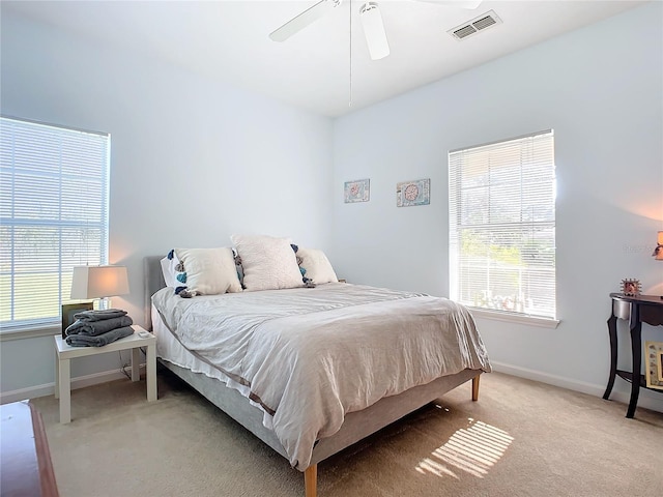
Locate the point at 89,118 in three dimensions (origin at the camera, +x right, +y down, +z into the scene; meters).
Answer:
(-1.95, -1.05, 2.79)

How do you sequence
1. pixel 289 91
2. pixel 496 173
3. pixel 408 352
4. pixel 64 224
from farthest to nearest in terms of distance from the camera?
pixel 289 91, pixel 496 173, pixel 64 224, pixel 408 352

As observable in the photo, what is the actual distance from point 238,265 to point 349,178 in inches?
79.1

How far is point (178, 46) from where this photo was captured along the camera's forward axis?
2.88 meters

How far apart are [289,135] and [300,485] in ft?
11.8

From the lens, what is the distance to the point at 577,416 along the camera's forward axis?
7.43ft

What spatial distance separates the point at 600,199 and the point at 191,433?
10.7 feet

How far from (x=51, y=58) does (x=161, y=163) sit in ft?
3.36

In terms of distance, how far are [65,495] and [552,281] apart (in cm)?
337

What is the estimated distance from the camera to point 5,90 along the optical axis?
2441 millimetres

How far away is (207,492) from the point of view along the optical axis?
153 cm

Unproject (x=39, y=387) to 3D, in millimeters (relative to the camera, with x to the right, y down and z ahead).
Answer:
(-2134, 1019, 2523)

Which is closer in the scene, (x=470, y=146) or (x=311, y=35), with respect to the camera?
(x=311, y=35)

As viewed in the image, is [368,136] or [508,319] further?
[368,136]

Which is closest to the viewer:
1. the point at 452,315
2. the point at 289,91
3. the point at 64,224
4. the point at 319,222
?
the point at 452,315

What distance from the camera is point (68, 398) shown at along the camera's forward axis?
6.99ft

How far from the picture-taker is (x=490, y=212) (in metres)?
3.21

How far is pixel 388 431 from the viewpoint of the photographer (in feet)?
6.75

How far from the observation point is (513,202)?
3068 millimetres

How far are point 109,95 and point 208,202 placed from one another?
118 centimetres

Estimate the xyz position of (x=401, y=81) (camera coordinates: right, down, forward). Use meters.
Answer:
(0.72, -1.72, 3.54)

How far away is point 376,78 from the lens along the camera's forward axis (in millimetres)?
3479

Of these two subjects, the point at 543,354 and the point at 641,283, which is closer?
the point at 641,283
